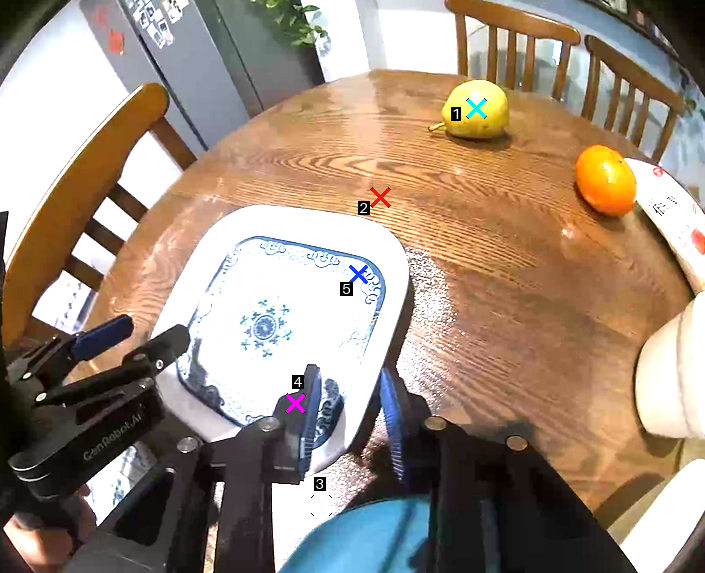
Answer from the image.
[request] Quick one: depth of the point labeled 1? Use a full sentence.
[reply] The z-distance from the camera to the point labeled 1 is 17.6 centimetres.
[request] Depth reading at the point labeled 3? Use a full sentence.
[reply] The photo places the point labeled 3 at a depth of 10.7 centimetres.
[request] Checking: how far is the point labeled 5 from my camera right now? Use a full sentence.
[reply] The range from the camera to the point labeled 5 is 16.2 centimetres.
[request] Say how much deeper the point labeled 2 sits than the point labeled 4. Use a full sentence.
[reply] How much farther the point labeled 2 is than the point labeled 4 from the camera: 10.2 centimetres.
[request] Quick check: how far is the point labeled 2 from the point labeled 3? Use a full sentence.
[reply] Between the point labeled 2 and the point labeled 3, the distance is 20.1 centimetres.
